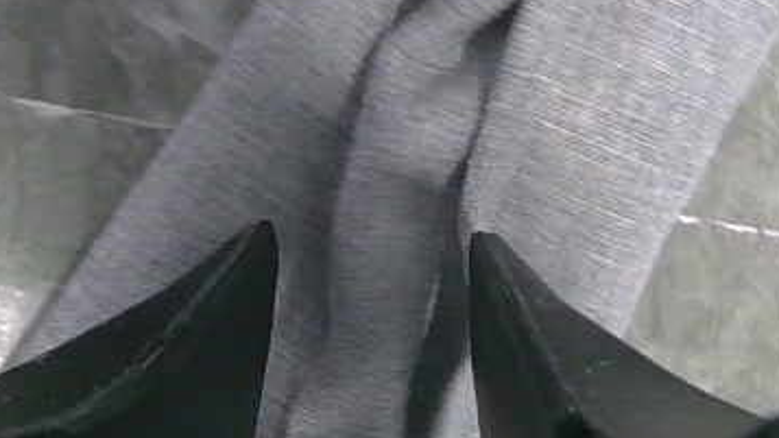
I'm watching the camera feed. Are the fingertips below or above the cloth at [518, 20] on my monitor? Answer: below
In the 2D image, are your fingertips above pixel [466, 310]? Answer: yes
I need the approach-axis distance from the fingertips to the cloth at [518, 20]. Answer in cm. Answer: about 3.2 cm
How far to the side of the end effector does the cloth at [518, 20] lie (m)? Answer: right by 0.025 m
